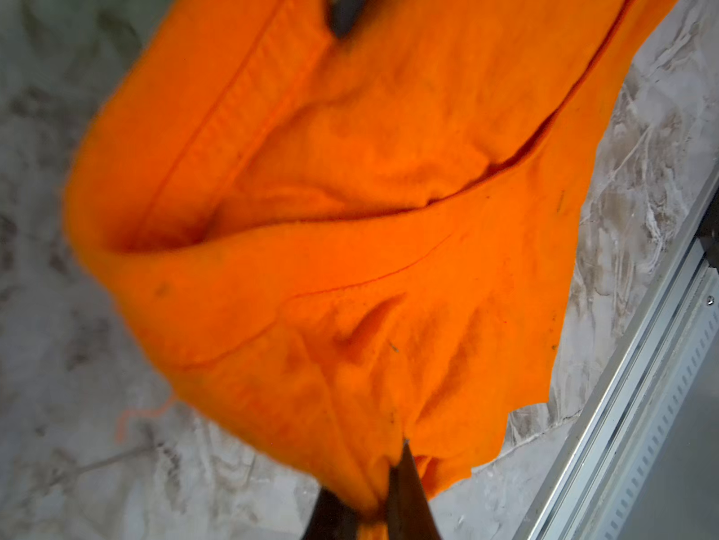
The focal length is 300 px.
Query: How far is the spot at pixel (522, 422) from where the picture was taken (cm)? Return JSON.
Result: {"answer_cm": 20.3}
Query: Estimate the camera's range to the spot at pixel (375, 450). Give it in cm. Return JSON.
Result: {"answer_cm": 7.5}
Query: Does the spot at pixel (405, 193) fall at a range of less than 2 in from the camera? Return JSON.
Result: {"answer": false}
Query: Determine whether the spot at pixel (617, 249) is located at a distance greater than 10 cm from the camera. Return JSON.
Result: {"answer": true}
